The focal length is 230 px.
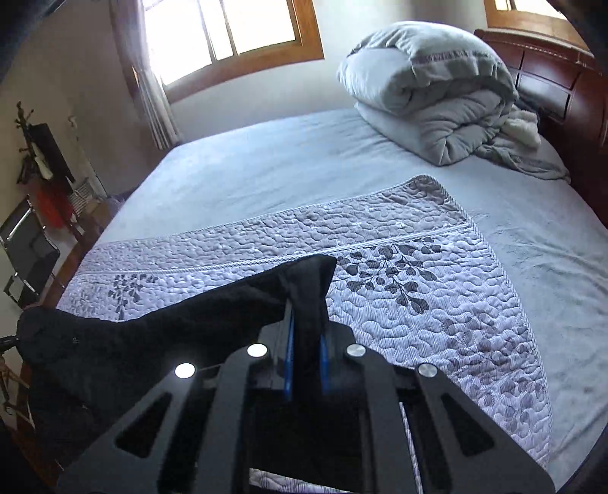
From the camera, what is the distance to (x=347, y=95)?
1.497m

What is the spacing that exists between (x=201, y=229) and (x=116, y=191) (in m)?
2.450

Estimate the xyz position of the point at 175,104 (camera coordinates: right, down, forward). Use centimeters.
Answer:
(-111.3, -123.6, 147.3)

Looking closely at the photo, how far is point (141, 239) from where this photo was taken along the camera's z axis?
59.6 centimetres

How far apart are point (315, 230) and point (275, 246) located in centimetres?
8.7

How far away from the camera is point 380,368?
66mm

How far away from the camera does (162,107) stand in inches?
53.61

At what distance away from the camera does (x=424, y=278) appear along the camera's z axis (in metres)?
0.323

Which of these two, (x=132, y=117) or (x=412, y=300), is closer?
(x=412, y=300)

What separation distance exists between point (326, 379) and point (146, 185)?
4.069 feet

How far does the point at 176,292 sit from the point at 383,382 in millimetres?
458

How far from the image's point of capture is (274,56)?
53.04 inches

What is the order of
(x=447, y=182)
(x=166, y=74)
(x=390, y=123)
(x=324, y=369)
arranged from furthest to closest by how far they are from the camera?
1. (x=166, y=74)
2. (x=390, y=123)
3. (x=447, y=182)
4. (x=324, y=369)

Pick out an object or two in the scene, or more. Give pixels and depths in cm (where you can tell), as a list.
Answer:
- window (227, 27)
- bed (265, 163): 78.7 cm
- quilt (436, 304): 28.8 cm
- rolled duvet (436, 91): 51.9 cm

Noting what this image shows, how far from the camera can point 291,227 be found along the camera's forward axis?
496mm

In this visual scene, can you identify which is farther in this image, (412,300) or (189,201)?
(189,201)

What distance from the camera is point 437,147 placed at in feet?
1.788

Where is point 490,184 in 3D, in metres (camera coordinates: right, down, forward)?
(0.480, -0.169, 0.447)
